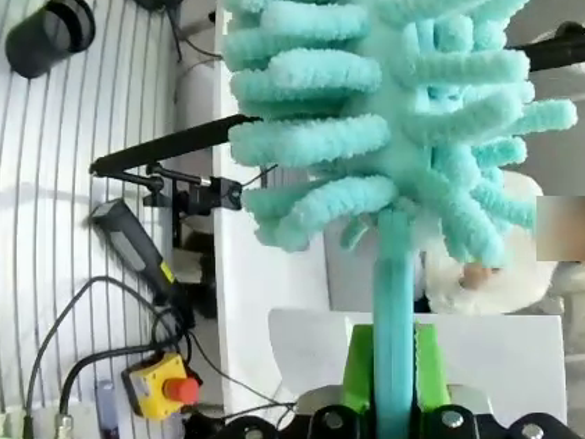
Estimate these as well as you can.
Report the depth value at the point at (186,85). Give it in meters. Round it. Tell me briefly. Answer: Seen from the camera, the point at (186,85) lies at a depth of 0.85 meters.
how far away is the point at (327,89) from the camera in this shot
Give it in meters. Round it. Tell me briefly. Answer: From where the picture was taken, the point at (327,89) is about 0.11 meters away.
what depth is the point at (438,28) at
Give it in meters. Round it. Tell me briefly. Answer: Seen from the camera, the point at (438,28) lies at a depth of 0.11 meters.
